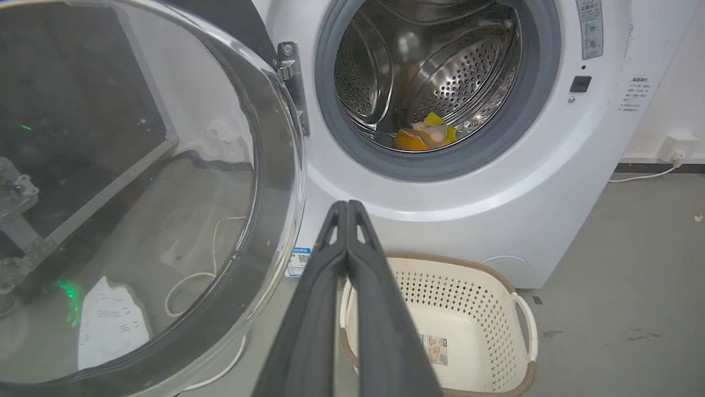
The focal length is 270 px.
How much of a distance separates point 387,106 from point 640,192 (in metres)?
0.94

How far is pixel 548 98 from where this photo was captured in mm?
385

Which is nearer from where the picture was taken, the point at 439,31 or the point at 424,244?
the point at 424,244

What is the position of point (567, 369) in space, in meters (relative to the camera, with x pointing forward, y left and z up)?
(0.502, -0.424, -0.346)

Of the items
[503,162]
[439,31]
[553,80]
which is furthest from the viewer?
[439,31]

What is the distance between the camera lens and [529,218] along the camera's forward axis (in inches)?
19.28

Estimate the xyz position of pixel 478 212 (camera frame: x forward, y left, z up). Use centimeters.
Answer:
(49.4, -23.5, -3.6)

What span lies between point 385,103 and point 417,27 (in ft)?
0.69

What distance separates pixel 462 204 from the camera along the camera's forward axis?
19.87 inches

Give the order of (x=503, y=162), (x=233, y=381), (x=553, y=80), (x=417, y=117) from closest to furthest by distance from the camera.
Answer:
(x=553, y=80), (x=503, y=162), (x=233, y=381), (x=417, y=117)

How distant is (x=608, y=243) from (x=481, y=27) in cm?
69.1

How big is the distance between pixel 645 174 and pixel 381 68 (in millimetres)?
1085

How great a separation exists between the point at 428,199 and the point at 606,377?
48.7cm

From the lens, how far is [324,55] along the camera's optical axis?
1.251ft

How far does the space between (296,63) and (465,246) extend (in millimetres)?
460

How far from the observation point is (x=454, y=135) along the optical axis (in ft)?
2.14

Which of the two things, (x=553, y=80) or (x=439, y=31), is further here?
(x=439, y=31)

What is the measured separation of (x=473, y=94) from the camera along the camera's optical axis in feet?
2.22

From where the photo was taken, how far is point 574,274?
0.67 metres

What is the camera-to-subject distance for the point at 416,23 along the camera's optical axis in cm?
65.8

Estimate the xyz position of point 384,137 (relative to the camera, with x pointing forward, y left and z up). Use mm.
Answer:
(757, -94, 154)

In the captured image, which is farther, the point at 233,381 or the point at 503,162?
the point at 233,381

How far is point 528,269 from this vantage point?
0.57 m
